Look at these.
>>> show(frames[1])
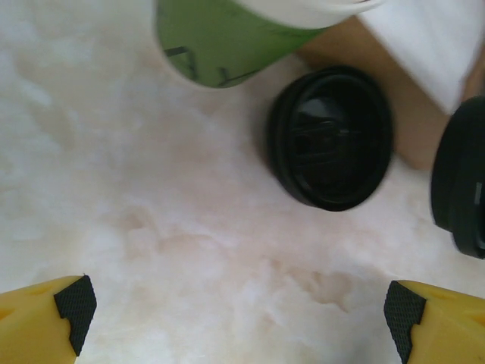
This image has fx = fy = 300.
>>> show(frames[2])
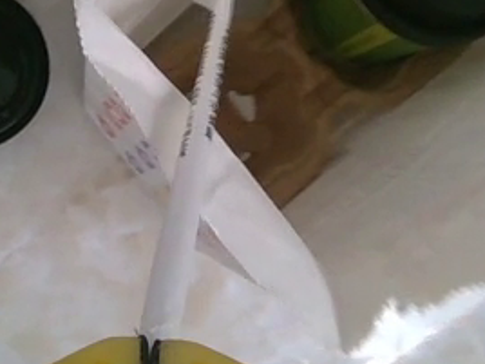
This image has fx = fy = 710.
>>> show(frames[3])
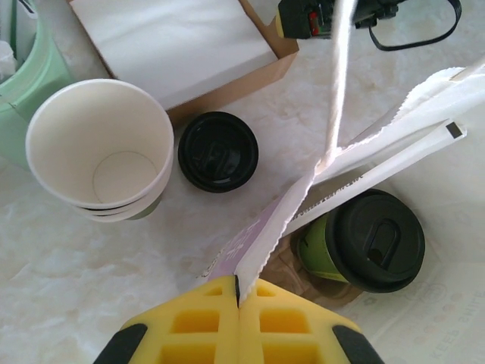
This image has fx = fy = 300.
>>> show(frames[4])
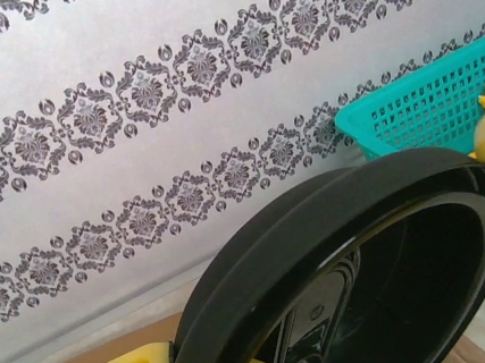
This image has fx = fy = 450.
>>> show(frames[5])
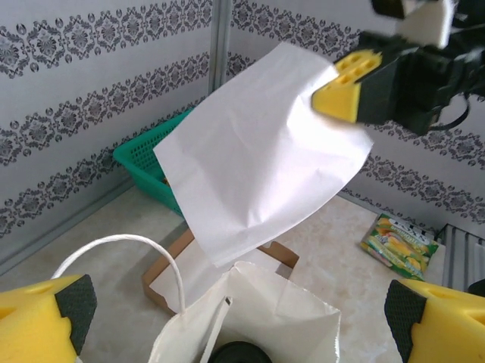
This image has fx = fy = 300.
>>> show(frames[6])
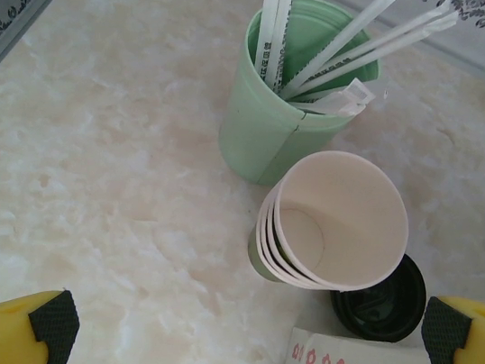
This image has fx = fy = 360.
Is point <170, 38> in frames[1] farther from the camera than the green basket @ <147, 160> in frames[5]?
No.
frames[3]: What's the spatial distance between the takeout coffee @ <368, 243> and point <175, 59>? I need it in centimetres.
30.4
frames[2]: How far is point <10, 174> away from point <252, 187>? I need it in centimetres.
26.0
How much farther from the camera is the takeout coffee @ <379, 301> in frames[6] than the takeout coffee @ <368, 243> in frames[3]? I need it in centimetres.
10.7
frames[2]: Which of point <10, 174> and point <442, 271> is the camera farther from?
point <10, 174>
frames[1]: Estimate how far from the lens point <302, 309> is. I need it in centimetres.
20.7
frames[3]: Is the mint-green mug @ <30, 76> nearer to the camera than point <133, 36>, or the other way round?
mint-green mug @ <30, 76>
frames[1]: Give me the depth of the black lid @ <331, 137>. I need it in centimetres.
19.9
